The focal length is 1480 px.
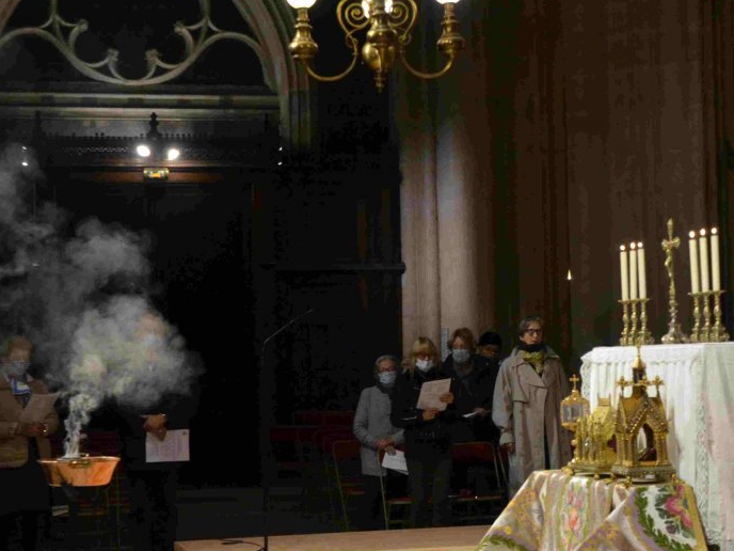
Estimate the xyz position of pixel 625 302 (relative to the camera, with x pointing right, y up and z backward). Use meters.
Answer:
(1.16, -0.12, -6.59)

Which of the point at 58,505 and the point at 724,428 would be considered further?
the point at 58,505

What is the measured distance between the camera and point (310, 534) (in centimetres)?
997

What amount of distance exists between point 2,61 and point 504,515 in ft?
36.2

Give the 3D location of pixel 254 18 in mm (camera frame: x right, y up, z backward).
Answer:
(-1242, 2834, -16378)

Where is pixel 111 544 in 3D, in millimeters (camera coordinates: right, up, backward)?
(-1799, -1891, -10524)

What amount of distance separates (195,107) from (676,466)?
10.9 meters

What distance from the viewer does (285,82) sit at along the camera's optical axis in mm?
16231

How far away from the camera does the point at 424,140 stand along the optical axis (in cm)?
1576

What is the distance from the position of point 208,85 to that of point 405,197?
2497mm

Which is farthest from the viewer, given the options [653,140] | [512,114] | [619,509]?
[512,114]

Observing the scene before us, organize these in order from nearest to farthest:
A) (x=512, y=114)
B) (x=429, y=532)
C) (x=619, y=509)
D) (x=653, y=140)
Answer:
(x=619, y=509)
(x=429, y=532)
(x=653, y=140)
(x=512, y=114)

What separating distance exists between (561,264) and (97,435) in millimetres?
5472

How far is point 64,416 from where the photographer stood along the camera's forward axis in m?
11.6

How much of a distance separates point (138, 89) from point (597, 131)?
5.10m

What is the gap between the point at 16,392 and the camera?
9.43m

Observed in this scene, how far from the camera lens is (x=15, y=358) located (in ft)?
31.1

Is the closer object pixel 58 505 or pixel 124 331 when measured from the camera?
pixel 58 505

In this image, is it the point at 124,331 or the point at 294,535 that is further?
the point at 124,331

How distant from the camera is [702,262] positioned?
19.8 ft

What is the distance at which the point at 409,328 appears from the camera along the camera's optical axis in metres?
15.7

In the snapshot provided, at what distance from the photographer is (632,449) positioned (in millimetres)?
5877

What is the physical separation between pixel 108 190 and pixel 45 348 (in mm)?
1781
